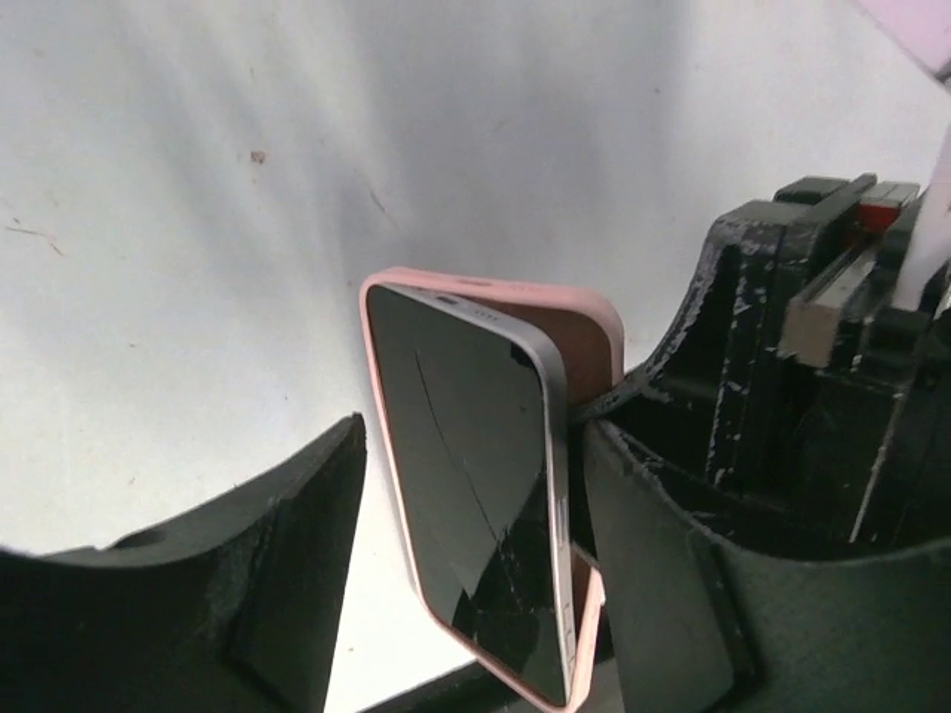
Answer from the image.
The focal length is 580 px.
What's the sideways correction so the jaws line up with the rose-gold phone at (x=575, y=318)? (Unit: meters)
right by 0.026 m

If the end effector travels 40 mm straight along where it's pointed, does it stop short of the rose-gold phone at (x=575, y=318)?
no

